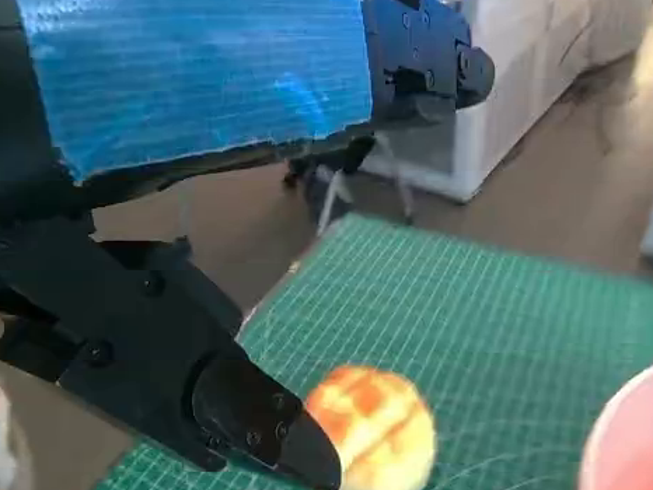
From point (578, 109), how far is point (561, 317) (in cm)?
231.6

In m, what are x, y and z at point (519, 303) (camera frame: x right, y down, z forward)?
(0.151, 0.045, 0.420)

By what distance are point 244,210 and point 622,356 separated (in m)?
1.691

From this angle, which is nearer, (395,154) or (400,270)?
(400,270)

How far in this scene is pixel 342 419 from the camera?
29.1cm

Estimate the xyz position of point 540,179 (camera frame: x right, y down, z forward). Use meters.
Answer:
(0.779, -0.237, 1.939)

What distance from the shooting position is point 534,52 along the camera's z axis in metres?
1.937

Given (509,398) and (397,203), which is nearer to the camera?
(509,398)

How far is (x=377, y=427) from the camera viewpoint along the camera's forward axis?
0.948 ft

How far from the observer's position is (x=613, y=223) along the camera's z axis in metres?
1.686

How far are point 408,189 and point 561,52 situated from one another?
2.978ft

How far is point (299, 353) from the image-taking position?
0.395 meters

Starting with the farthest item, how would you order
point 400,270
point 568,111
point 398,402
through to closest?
point 568,111
point 400,270
point 398,402

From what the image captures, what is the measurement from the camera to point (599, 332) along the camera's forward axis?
0.387 metres

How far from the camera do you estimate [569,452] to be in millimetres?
314

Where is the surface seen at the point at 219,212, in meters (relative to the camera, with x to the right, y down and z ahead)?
(-0.374, -0.117, 1.976)

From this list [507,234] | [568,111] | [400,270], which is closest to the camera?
[400,270]

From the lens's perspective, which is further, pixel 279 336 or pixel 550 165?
pixel 550 165

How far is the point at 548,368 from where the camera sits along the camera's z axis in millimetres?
365

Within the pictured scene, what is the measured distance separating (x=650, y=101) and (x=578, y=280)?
2.470 metres

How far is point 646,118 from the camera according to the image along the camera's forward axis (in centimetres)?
227.4

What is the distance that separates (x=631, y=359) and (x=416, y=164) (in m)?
1.653

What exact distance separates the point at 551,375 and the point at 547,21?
6.299 feet
